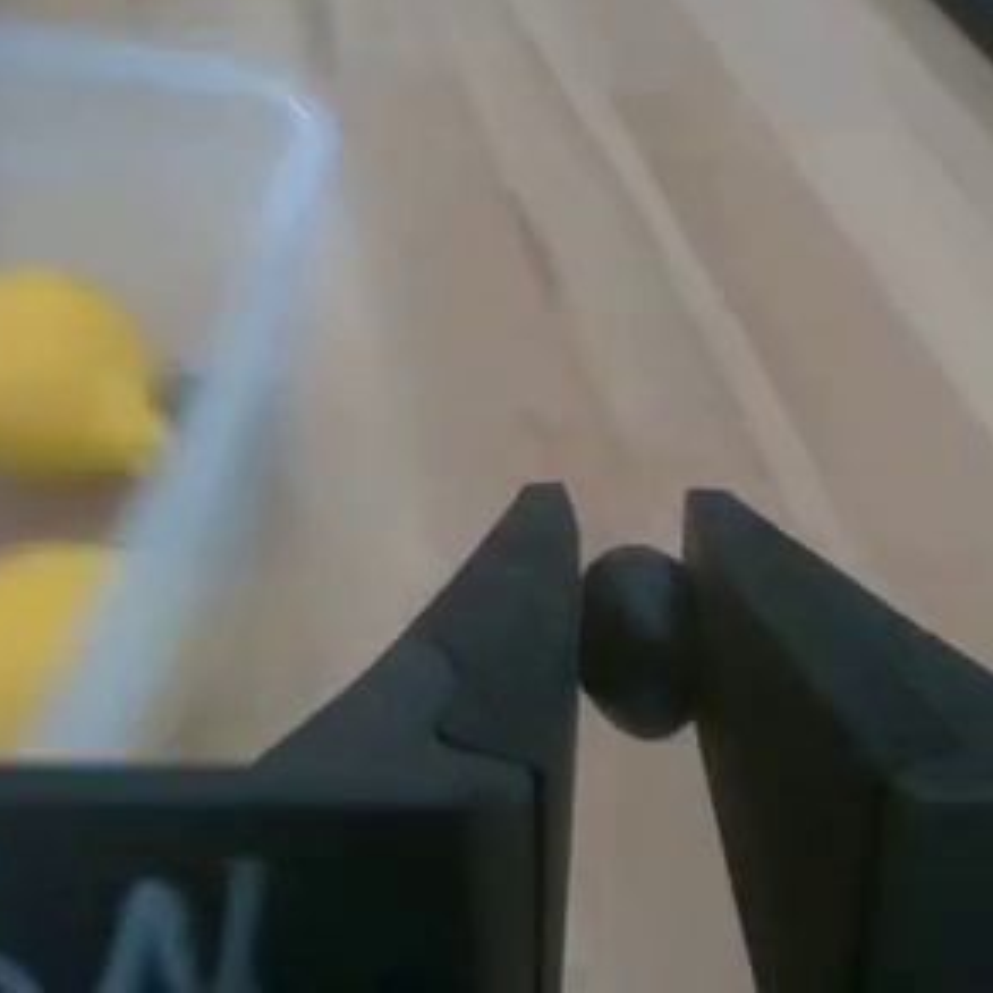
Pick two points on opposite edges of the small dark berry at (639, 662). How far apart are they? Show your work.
Real size ≈ 1.8 cm
Endpoints: (639, 545), (639, 736)
Size in the image = 736 - 545 = 191 px
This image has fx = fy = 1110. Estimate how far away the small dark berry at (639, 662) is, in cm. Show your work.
Depth = focal length × real size / size in the image = 1110 × 1.8 / 191 = 10.5 cm
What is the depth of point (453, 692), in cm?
6.6
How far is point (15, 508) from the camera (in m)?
0.229
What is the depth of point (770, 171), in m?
0.347
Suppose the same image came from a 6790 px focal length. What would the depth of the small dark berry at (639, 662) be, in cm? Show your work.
Depth = focal length × real size / size in the image = 6790 × 1.8 / 191 = 64.0 cm
